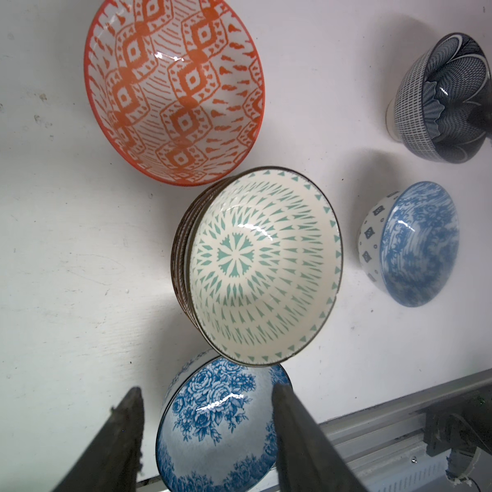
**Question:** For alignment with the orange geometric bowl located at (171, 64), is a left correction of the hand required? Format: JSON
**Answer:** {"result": true}

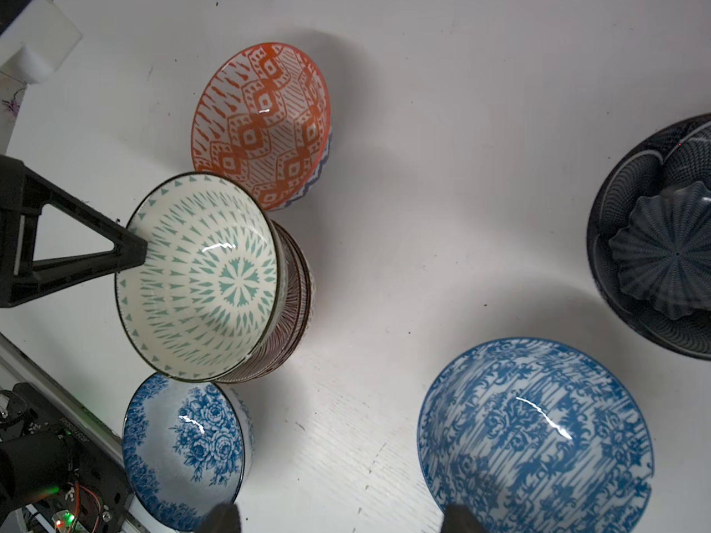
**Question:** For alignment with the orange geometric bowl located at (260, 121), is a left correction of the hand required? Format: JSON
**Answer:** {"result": true}

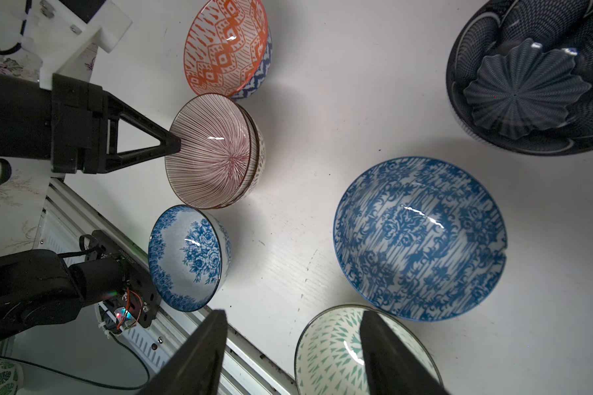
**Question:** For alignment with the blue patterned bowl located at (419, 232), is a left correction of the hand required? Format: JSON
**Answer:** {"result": false}

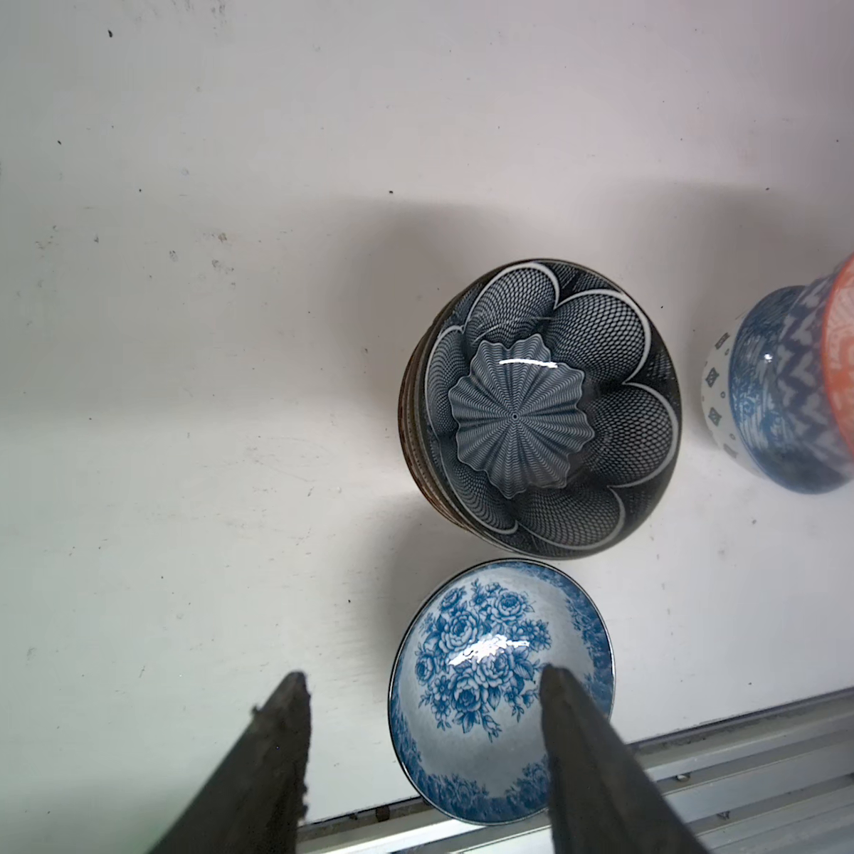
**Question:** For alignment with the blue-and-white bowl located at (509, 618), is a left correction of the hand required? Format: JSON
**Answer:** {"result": false}

